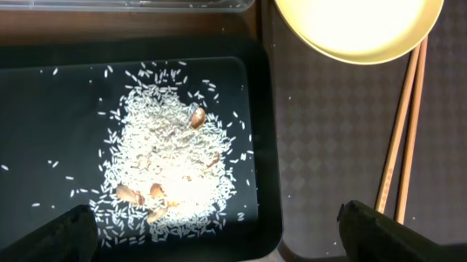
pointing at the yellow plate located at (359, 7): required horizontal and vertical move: You'd go 14.7 cm to the right and 4.7 cm up.
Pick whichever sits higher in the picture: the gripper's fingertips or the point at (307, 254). The gripper's fingertips are higher in the picture.
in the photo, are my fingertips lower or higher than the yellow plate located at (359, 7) In the photo, the fingertips appear lower than the yellow plate located at (359, 7).
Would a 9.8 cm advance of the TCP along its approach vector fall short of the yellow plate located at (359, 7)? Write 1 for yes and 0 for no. 1
